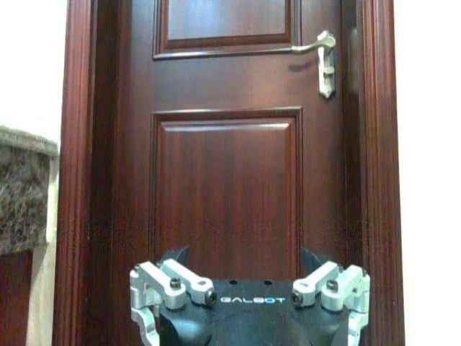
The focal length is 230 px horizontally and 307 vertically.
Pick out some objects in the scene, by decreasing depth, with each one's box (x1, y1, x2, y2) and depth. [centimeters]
1. brown wooden door: [110, 0, 346, 345], 65.8 cm
2. granite countertop: [0, 126, 58, 254], 51.2 cm

